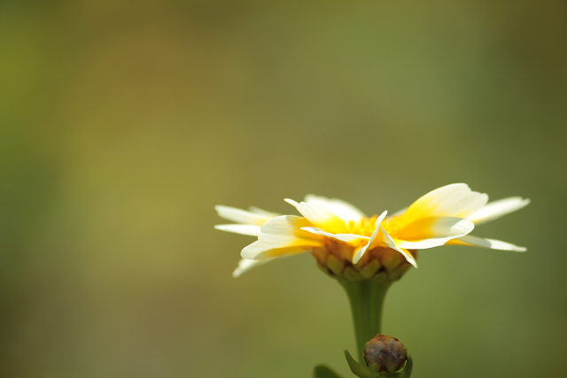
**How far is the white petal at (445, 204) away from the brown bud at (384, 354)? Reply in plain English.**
The white petal at (445, 204) and the brown bud at (384, 354) sit about 3.1 centimetres from each other.

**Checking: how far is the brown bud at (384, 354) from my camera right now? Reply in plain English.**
The brown bud at (384, 354) is at a depth of 9.8 centimetres.

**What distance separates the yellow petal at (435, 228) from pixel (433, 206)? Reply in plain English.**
Taking depth into account, the yellow petal at (435, 228) and pixel (433, 206) are 0.4 centimetres apart.

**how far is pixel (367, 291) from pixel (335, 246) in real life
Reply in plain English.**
The segment joining pixel (335, 246) and pixel (367, 291) has a length of 1.1 centimetres.

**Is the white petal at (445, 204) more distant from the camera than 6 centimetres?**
Yes

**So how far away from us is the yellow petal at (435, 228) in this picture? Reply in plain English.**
The yellow petal at (435, 228) appears at a camera distance of 11.3 centimetres.

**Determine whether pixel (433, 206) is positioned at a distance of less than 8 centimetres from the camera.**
No

